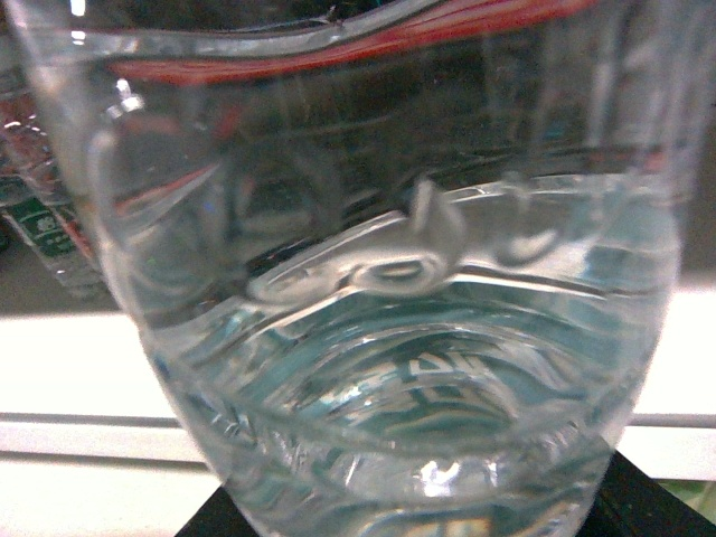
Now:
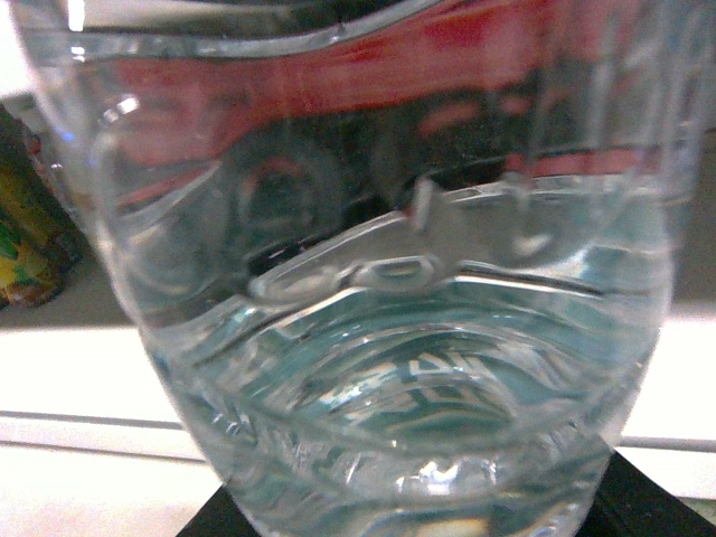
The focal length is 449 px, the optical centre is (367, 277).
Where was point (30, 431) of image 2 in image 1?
out of view
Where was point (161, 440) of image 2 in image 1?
[84, 436]
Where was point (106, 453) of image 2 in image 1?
[23, 454]
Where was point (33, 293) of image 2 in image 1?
out of view
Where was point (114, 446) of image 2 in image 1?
[30, 446]
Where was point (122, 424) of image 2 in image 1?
[39, 420]
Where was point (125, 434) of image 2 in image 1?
[42, 431]
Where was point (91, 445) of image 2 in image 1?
[3, 446]
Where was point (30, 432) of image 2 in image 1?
out of view
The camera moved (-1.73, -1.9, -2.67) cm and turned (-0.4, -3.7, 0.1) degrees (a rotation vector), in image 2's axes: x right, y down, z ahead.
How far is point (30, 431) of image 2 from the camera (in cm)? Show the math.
Match in image 1: out of view, so can't triangulate
Depth by eye ≈ 41.0 cm
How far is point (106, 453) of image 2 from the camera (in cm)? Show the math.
Match in image 1: (23, 454)
Lens distortion: small
With the camera's turn undone = (23, 454) rotated by (0.4, 3.7, -0.1) degrees = (68, 443)
Disparity in x = 68 − 106 = -38 px
Pixels from centre = 68 − 367 = -299 px
Depth = (focal length × move right − pixels from centre × move ahead) / disparity = (449 × (-1.73) − (-299) × (-2.67)) / (-38) = (-776.77 − 798.33) / (-38) = -1575.1 / (-38) = 41.4 cm
